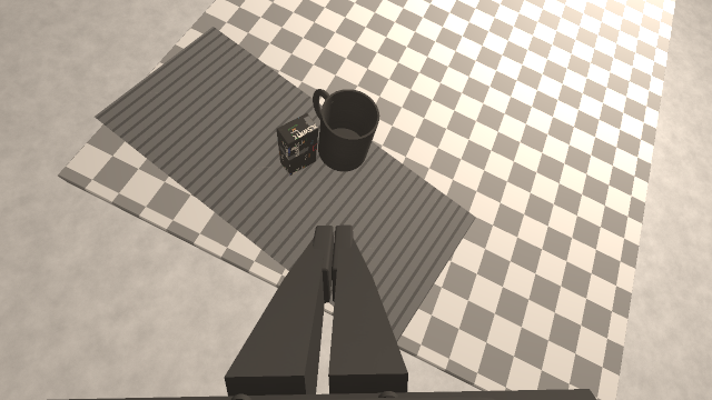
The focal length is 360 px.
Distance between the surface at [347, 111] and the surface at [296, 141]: 11.8 cm
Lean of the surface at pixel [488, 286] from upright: 90 deg
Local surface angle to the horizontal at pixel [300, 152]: 90 deg
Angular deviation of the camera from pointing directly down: 22 deg
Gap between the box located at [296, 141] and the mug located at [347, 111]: 1.0 cm
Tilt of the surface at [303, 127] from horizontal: 1 deg
